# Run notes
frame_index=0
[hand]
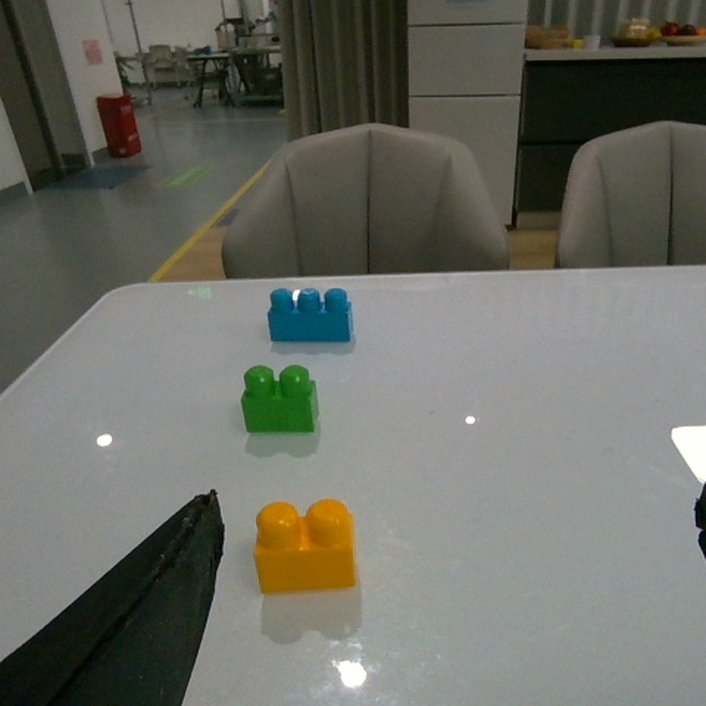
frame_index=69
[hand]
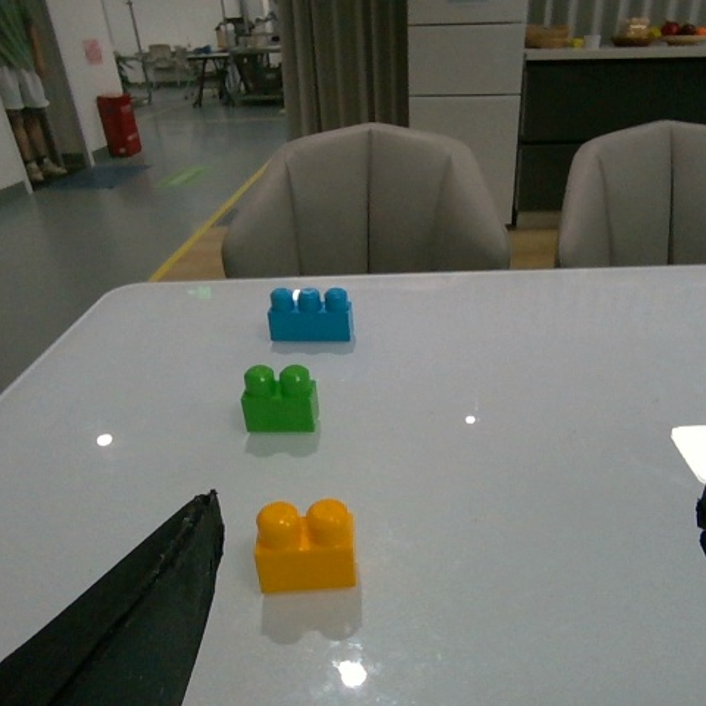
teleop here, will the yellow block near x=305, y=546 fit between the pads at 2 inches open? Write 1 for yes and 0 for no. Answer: 0
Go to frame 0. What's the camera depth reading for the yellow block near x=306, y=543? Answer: 14.8 inches
